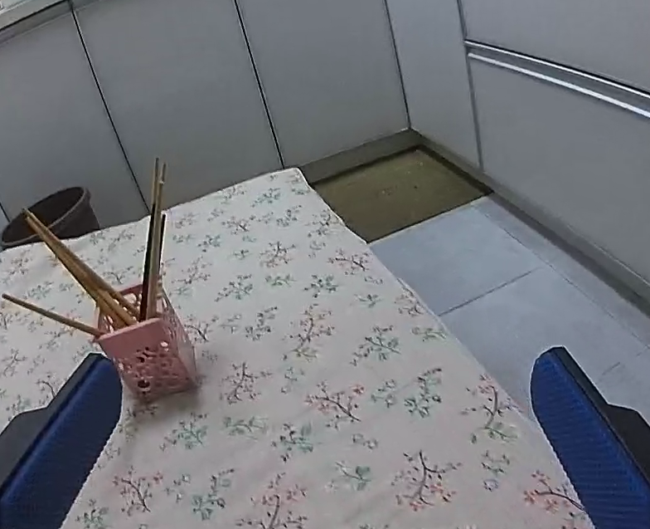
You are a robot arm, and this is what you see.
[INFO] lens-to-point at x=327, y=509 distance: 35.4 centimetres
[INFO] depth at the point at x=373, y=459: 38.1 centimetres
[INFO] more distant of the point at x=579, y=38 / the point at x=118, y=462: The point at x=579, y=38
[INFO] estimated depth of the point at x=620, y=342: 75.1 centimetres
